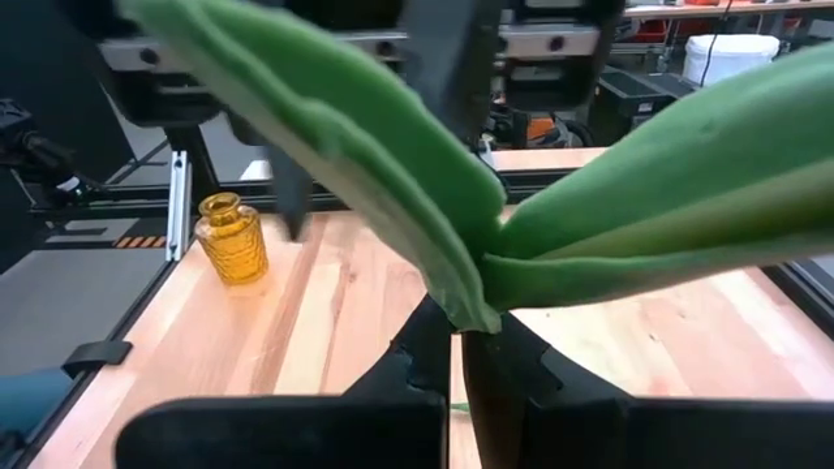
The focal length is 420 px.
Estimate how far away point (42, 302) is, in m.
1.746
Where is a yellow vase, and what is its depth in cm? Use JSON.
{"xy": [230, 235], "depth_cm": 48.0}
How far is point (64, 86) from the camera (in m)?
2.315
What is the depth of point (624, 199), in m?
0.074
